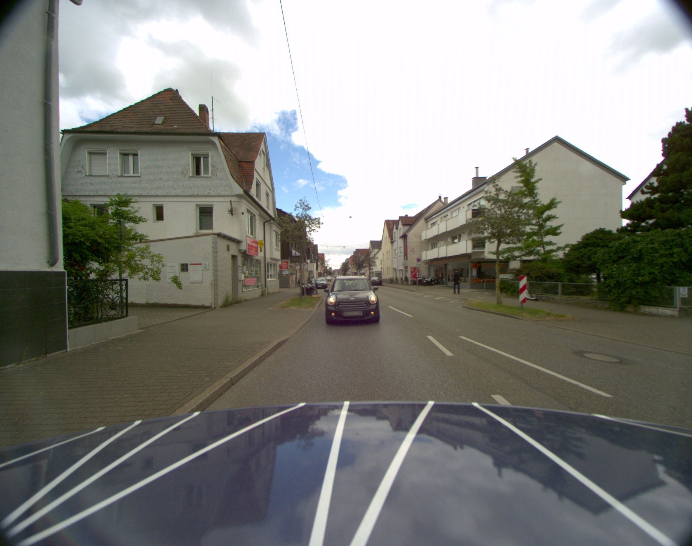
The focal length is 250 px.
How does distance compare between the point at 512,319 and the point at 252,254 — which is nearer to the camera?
the point at 512,319

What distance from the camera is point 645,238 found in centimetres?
886

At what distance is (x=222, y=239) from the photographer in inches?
470

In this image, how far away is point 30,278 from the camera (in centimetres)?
433

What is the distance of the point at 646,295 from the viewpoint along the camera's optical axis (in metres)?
8.49

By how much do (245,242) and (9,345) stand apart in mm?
10884

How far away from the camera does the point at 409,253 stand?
35.5 meters

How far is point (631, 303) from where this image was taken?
28.7 ft

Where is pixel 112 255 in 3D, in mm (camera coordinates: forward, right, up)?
(6567, -6100, 457)

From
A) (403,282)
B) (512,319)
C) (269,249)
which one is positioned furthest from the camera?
(403,282)

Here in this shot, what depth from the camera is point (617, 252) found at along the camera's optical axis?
30.4 feet

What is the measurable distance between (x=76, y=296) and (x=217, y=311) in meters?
5.49

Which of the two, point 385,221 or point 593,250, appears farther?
point 385,221

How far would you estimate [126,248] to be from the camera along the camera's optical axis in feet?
22.2

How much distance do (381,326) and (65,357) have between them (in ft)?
24.1

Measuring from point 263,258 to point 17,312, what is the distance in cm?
1482

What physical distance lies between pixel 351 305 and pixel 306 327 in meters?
1.83

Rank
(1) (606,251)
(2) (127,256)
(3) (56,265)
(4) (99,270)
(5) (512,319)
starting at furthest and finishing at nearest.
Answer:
(1) (606,251) > (5) (512,319) > (2) (127,256) > (4) (99,270) > (3) (56,265)

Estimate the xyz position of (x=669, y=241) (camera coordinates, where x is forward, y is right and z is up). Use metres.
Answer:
(8.20, 10.71, 1.02)

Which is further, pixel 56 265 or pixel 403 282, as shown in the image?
pixel 403 282

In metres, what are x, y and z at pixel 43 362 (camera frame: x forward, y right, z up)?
(4.46, -5.40, -1.60)

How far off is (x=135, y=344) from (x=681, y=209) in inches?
730

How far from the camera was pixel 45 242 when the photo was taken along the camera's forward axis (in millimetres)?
4472
